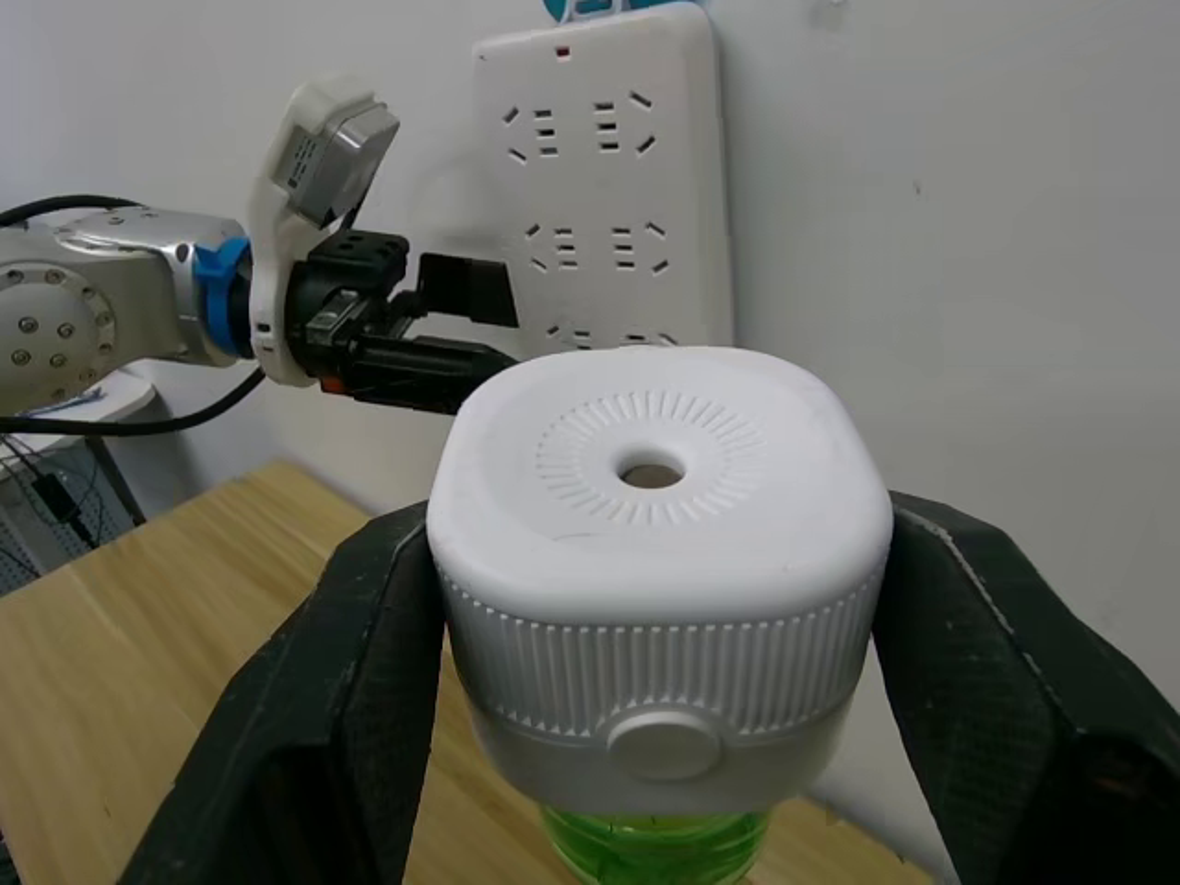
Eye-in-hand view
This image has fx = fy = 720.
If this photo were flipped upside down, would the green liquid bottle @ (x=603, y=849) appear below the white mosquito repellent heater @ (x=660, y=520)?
no
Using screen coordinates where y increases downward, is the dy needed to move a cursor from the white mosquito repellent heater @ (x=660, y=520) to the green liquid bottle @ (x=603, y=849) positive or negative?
positive
